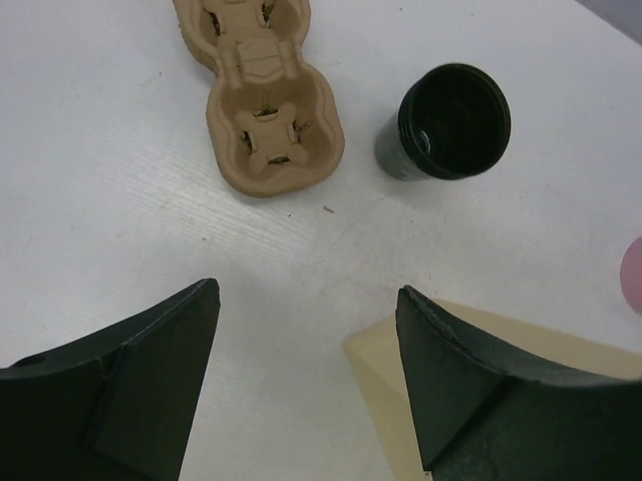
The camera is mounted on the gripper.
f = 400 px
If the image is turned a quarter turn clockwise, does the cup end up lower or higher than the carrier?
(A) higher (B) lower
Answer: B
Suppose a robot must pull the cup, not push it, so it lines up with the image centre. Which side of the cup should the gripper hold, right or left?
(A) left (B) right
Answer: A
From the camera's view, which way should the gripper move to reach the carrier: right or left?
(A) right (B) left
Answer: B
